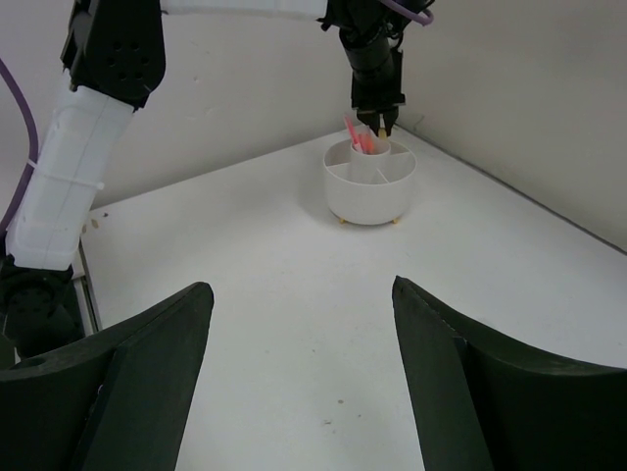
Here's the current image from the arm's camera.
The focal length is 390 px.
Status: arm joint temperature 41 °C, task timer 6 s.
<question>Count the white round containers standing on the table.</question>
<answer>There is one white round container on the table.</answer>
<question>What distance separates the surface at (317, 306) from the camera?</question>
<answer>Around 51.8 centimetres</answer>
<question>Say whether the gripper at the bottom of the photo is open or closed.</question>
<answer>The gripper is open.</answer>
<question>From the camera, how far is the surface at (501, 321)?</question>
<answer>Around 49.2 centimetres</answer>
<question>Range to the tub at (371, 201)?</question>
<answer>Around 58.5 centimetres</answer>
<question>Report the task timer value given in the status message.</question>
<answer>The task timer reads 6 s.</answer>
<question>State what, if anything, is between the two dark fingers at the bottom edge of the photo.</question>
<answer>There is no object between the two dark fingers, only the bare table surface.</answer>
